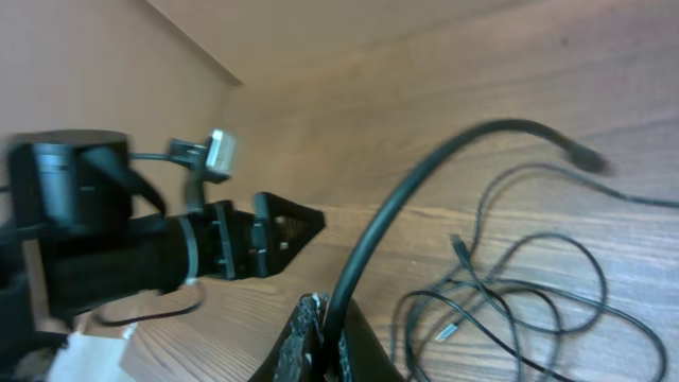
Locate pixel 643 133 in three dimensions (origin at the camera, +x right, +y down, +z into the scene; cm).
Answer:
(35.1, -6.4, 39.0)

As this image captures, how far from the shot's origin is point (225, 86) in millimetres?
1082

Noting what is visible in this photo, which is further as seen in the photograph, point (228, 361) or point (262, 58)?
point (262, 58)

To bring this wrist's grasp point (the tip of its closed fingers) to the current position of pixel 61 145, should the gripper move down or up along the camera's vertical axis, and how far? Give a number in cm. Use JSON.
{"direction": "up", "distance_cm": 6.1}

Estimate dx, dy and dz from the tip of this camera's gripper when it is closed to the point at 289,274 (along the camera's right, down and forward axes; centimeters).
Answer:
(-8.6, 11.9, 52.8)

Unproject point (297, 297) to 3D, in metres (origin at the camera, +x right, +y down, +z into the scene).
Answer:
(-0.067, 0.185, 0.589)

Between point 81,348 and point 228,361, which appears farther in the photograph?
point 81,348

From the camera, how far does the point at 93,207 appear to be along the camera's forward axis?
0.221 metres

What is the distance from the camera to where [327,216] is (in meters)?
0.624

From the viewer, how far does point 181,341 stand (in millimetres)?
724

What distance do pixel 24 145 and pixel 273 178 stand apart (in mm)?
564

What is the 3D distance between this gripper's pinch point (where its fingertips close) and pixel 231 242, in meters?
0.195

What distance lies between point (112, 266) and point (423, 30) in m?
0.655

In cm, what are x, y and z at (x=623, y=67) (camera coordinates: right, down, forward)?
(36.2, -15.4, 43.0)

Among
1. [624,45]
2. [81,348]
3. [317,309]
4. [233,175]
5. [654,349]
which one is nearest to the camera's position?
[317,309]

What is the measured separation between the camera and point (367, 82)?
71.0 cm

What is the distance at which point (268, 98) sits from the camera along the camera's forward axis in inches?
36.32

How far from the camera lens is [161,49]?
0.930 m

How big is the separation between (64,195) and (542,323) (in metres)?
0.451

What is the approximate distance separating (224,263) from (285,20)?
0.643 m

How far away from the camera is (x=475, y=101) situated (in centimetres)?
53.8

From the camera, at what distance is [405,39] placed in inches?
27.27

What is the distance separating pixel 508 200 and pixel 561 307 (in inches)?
5.49

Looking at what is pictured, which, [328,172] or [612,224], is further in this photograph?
[328,172]

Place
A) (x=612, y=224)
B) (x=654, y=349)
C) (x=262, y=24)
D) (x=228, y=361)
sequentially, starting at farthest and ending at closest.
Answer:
(x=262, y=24)
(x=228, y=361)
(x=612, y=224)
(x=654, y=349)

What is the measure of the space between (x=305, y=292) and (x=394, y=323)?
0.568 feet

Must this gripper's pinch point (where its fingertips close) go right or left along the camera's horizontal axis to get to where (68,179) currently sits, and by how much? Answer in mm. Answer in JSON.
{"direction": "left", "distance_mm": 166}
